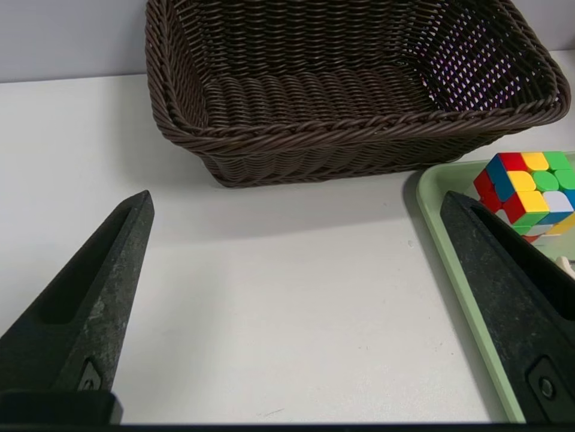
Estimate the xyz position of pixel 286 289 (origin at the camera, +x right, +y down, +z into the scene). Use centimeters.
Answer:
(-0.1, 5.5, 29.3)

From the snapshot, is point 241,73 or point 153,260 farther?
point 241,73

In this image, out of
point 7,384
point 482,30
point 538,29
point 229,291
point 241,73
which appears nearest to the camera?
point 7,384

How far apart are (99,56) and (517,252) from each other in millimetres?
409

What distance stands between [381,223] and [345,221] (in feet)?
0.100

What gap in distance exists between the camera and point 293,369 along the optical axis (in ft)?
0.865

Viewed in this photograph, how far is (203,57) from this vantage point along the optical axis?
36.8cm

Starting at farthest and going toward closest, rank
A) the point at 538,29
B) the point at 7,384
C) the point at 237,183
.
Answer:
1. the point at 538,29
2. the point at 237,183
3. the point at 7,384

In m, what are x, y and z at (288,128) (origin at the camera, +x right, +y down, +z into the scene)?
(0.001, -0.055, 0.245)

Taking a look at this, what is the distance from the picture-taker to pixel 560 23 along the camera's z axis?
0.453 metres

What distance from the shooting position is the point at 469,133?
0.890 ft

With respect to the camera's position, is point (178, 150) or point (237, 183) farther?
point (178, 150)

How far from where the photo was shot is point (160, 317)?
273 millimetres

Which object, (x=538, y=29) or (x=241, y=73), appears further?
(x=538, y=29)

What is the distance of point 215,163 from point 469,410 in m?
0.247

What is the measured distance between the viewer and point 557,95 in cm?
28.7

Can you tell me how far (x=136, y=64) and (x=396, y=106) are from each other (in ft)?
0.883

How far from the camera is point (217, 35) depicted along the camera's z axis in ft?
1.194

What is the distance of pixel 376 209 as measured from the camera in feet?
1.111

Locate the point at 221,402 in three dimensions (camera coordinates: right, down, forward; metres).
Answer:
(-0.043, 0.121, 0.249)

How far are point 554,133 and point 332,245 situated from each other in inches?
10.80

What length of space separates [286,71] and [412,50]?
0.137 metres

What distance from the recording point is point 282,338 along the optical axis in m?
0.274
